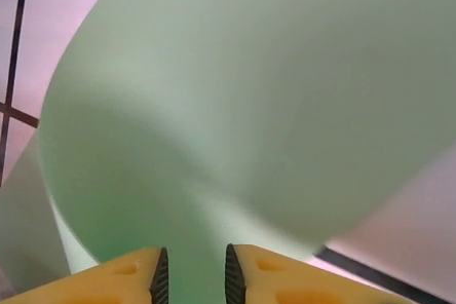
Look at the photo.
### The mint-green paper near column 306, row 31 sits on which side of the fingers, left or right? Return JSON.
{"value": "right"}

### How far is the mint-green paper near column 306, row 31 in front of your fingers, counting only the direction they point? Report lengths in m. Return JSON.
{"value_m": 0.034}

